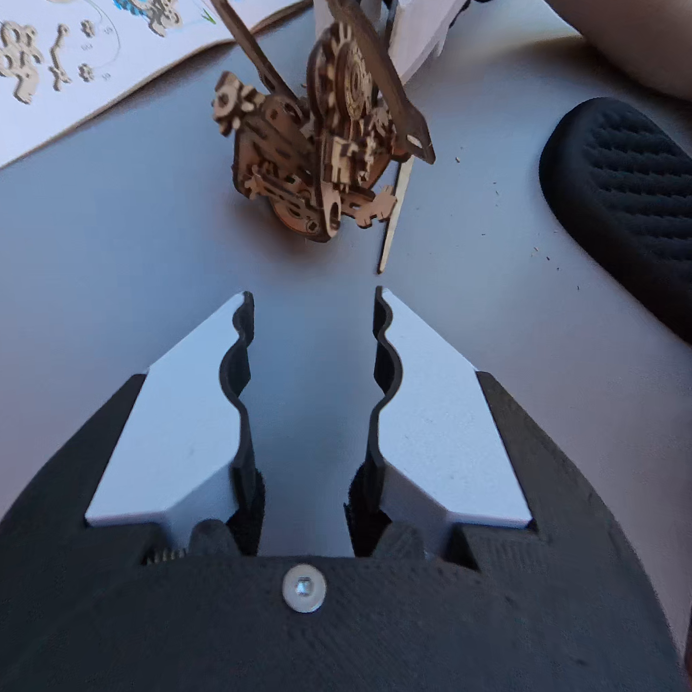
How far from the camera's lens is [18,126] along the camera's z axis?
0.439 feet

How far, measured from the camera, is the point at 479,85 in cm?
24.6

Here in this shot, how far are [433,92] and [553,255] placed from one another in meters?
0.124

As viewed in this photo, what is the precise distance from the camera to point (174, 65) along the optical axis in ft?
0.543

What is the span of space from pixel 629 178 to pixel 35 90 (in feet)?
1.079

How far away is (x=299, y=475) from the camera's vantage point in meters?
0.152

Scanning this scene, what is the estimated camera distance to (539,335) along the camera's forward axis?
21.8cm

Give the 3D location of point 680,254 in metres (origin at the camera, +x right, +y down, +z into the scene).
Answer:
(0.210, -0.059, 0.253)

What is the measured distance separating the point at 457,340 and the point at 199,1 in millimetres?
217

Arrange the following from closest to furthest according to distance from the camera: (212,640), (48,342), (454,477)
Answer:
(212,640) < (454,477) < (48,342)

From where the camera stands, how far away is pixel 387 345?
10.3 centimetres

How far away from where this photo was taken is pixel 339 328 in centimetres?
17.2

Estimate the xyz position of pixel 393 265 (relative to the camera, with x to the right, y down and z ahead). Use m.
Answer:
(0.024, -0.041, 0.191)

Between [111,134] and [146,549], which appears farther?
[111,134]

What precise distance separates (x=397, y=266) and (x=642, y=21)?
0.899 ft

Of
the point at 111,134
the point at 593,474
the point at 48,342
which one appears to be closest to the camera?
the point at 48,342

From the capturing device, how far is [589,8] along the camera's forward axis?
10.42 inches

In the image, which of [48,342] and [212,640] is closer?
[212,640]

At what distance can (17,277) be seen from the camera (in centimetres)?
12.5

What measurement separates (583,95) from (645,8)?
5.6 cm

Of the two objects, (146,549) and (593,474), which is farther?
(593,474)

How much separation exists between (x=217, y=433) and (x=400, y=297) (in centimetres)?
13.1

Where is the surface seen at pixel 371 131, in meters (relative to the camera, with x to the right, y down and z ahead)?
(0.008, -0.071, 0.121)
